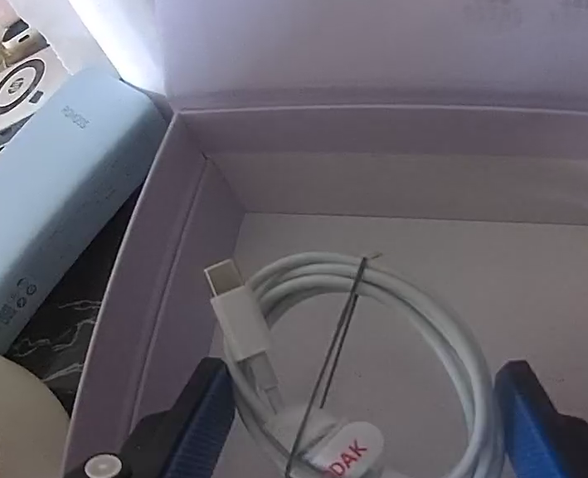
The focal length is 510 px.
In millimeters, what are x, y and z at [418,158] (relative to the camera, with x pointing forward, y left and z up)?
(139, -35, 23)

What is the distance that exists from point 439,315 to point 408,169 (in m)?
0.05

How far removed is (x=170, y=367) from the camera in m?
0.14

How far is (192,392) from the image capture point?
0.10 metres

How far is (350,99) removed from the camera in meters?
0.13

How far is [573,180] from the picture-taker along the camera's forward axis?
13.1cm

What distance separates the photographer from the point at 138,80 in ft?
0.65

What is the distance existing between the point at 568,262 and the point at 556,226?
0.044ft

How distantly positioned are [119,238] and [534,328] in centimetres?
16.0

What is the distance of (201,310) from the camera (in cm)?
15.8

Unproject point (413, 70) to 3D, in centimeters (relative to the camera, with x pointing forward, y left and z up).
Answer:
(11.9, -2.9, 4.2)

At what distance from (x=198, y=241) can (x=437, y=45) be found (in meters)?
0.09

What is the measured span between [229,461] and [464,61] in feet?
0.43

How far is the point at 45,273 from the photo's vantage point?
0.19m

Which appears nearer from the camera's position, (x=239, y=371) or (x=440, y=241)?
(x=239, y=371)

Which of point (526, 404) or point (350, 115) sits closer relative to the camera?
point (526, 404)

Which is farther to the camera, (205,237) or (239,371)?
(205,237)

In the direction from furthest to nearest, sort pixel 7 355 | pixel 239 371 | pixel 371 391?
pixel 7 355 → pixel 371 391 → pixel 239 371

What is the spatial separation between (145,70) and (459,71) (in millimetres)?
127

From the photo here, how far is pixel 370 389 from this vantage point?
0.14 m

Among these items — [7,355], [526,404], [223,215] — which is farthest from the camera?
[7,355]

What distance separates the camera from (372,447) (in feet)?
0.34

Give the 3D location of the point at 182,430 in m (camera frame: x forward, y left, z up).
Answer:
(0.089, 0.022, -0.035)
